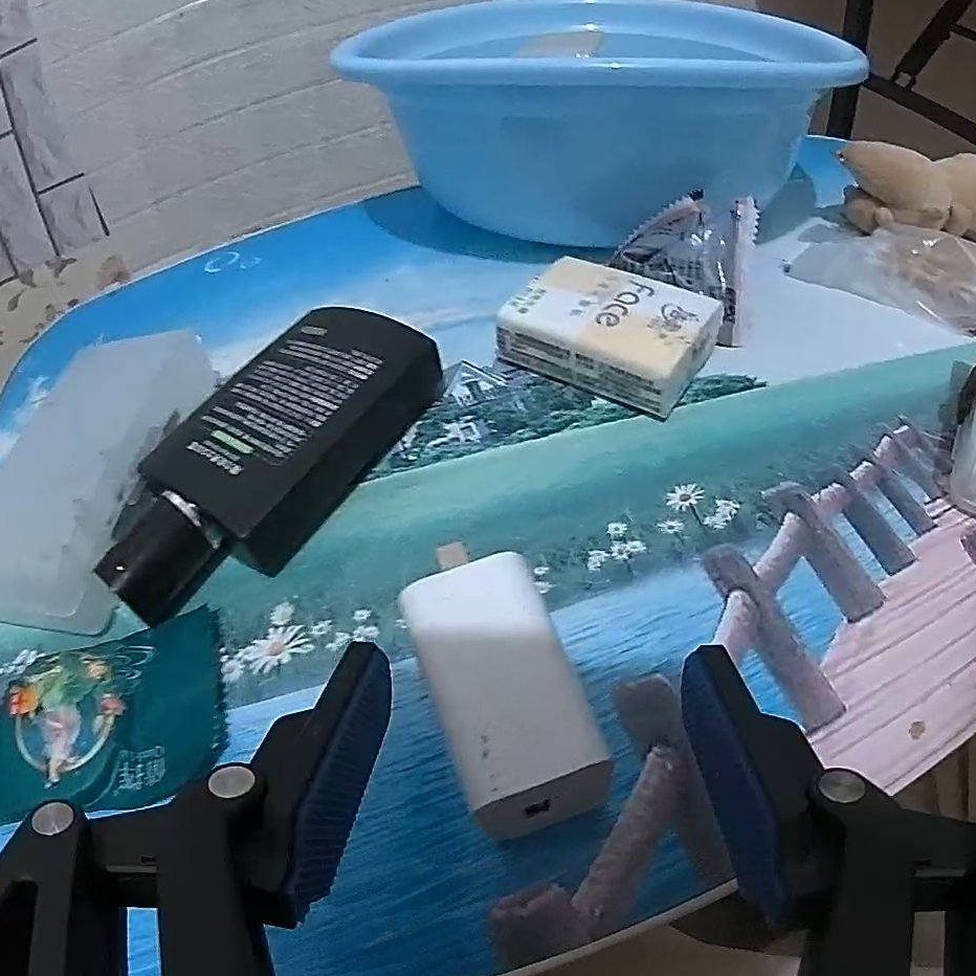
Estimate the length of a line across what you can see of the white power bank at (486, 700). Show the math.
Real size: about 2.5 cm
Endpoints: (439, 718), (573, 670)
Size in the image = sqrt((573 - 439)^2 + (718 - 670)^2) = 142 px
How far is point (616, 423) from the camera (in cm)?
19.6
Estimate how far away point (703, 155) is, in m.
0.212
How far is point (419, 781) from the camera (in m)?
0.128
